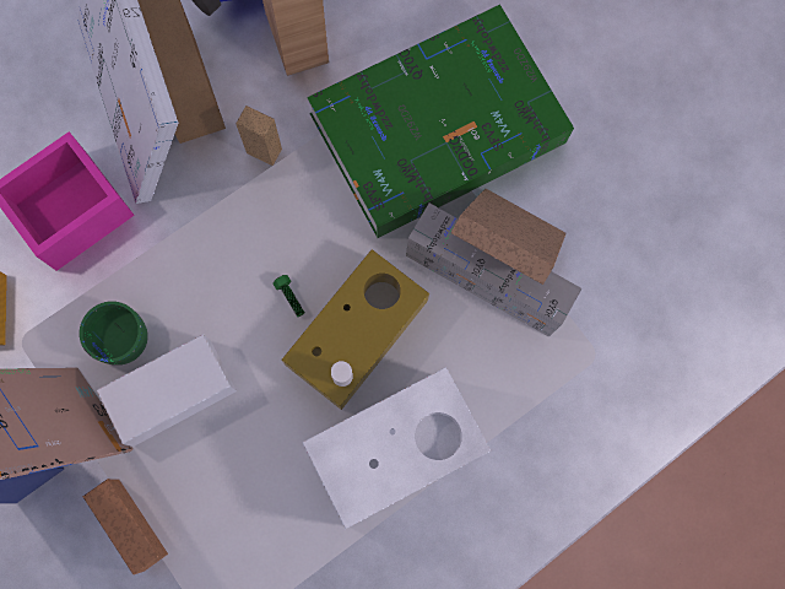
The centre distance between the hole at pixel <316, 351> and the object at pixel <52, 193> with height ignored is 24.5cm.
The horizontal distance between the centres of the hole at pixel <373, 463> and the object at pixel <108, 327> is 23.4cm.
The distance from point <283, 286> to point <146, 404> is 14.5cm.
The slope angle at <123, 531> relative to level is 0 deg.
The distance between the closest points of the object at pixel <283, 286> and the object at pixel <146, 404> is 6.8cm.
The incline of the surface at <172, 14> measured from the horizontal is 0 deg.
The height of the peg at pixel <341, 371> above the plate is 2.9cm.
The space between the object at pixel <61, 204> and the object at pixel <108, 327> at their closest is 5.4cm.
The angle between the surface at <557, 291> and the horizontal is 0 deg.
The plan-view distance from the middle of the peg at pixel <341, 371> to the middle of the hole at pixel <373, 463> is 7.3cm.
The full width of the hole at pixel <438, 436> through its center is 3.5cm.
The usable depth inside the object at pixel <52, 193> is 4.3cm.
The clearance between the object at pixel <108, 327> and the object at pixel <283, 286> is 10.9cm.
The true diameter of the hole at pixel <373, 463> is 0.7cm.
